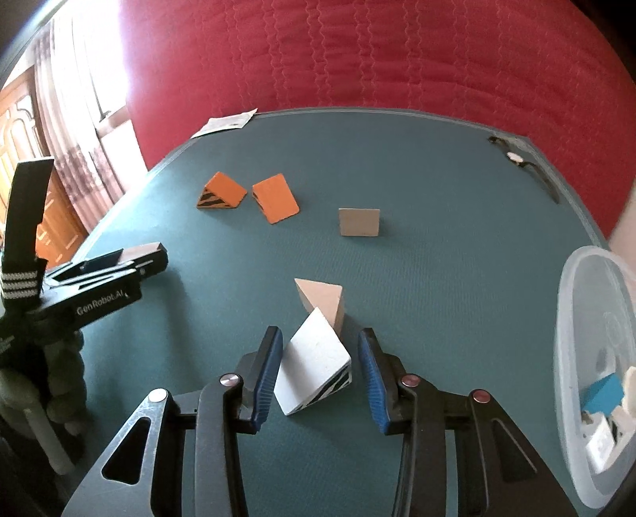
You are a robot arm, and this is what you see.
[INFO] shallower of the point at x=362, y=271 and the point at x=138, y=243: point at x=362, y=271
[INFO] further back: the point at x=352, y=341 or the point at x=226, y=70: point at x=226, y=70
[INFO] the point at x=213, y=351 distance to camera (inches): 5.6
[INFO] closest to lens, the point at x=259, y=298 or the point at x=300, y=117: point at x=259, y=298
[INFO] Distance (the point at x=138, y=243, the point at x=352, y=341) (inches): 10.1
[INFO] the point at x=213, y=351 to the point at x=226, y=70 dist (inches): 24.7
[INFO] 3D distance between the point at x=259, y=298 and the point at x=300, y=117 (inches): 16.0
